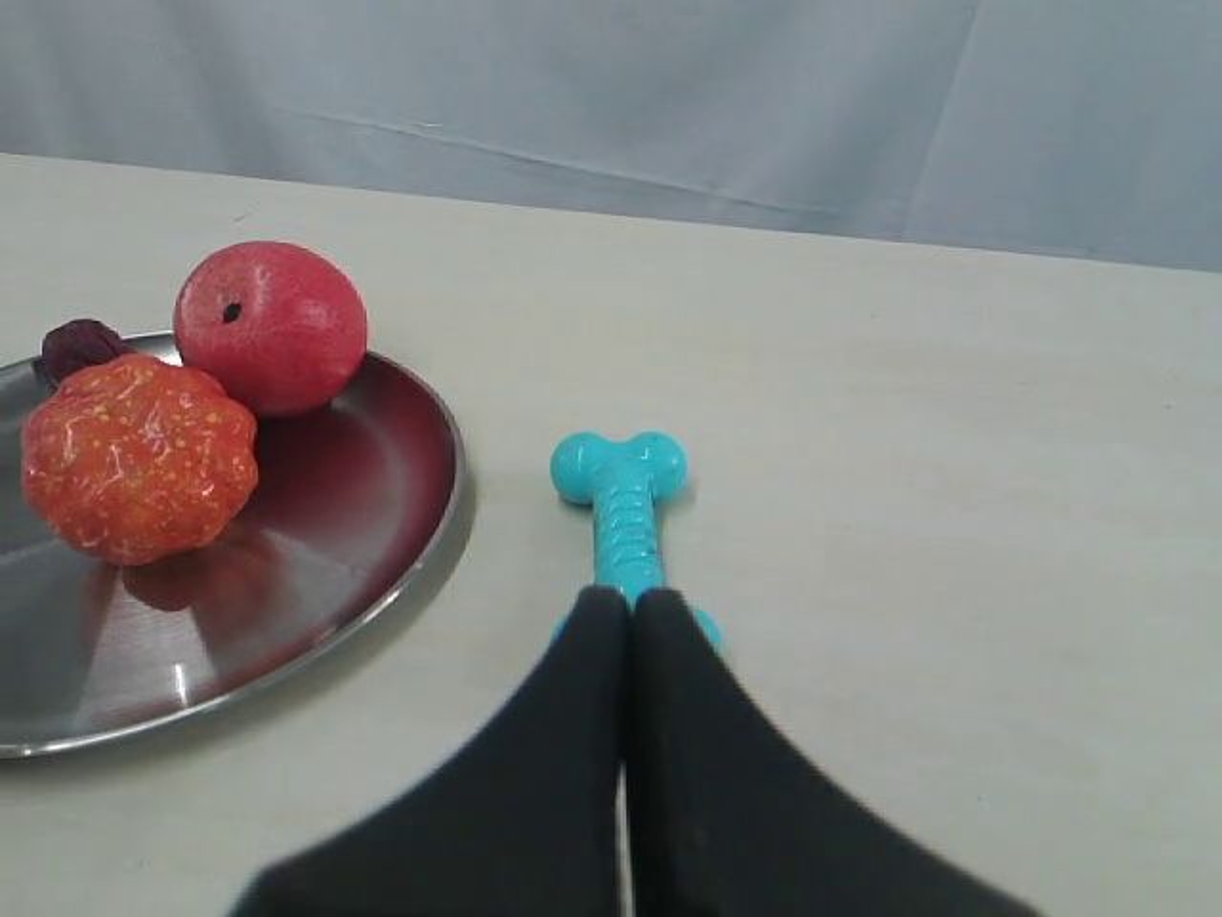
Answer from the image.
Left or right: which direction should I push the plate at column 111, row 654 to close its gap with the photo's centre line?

right

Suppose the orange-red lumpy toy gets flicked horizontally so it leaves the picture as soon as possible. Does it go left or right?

left

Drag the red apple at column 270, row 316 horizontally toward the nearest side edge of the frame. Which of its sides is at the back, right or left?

right

